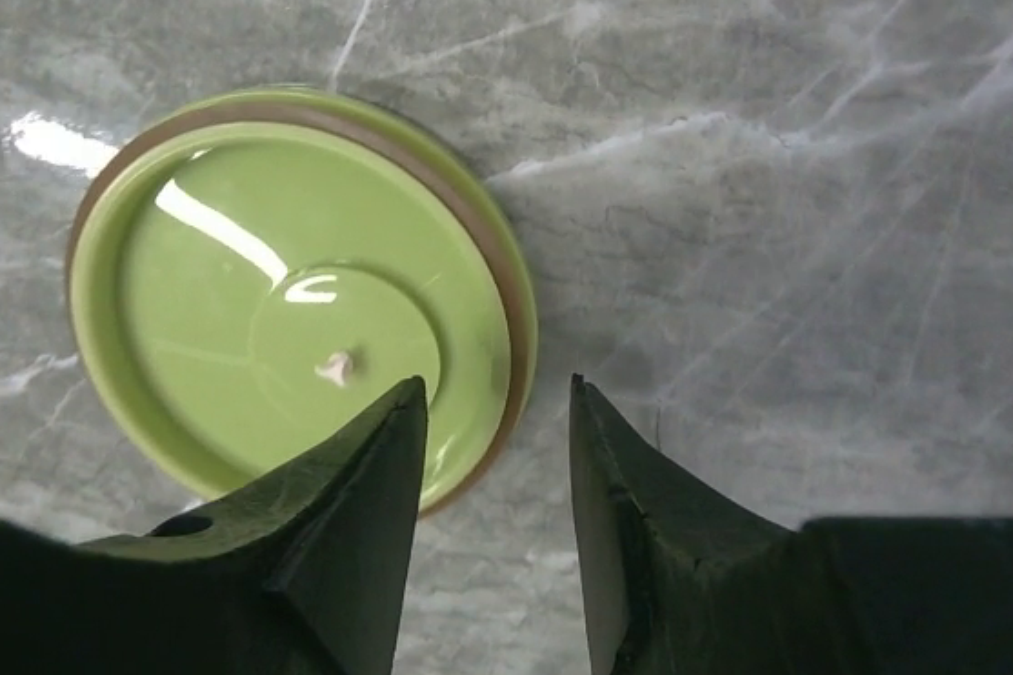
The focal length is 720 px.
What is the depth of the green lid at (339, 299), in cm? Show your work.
Actual size ≈ 10.9 cm
Endpoints: (66, 281), (536, 313)
Size in the image = √((536 - 66)² + (313 - 281)²) = 471 px
Distance from the camera = focal length · actual size / size in the image = 720 · 10.9 / 471 = 16.7 cm
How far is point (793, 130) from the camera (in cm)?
15.4
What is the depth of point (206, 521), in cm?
7.9
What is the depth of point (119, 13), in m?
0.16
